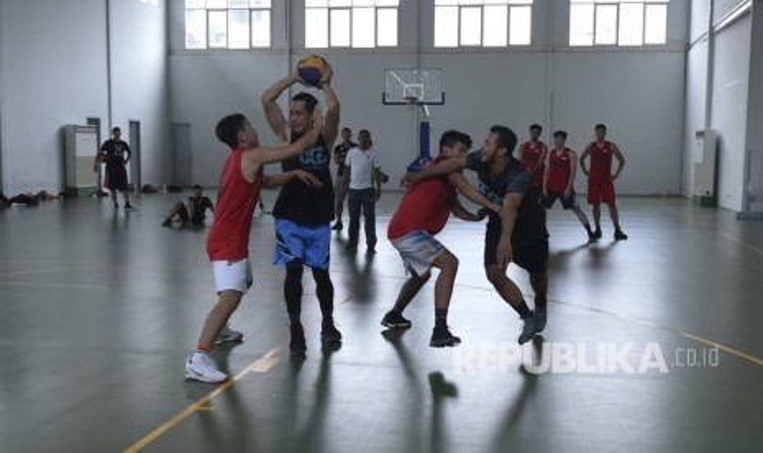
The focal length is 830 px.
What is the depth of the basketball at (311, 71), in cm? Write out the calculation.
Opposite edges: (297, 71), (330, 71)
Real size ≈ 24.2 cm
Size in the image = 330 - 297 = 33 px
Depth = focal length * real size / size in the image = 830 * 24.2 / 33 = 608.7 cm
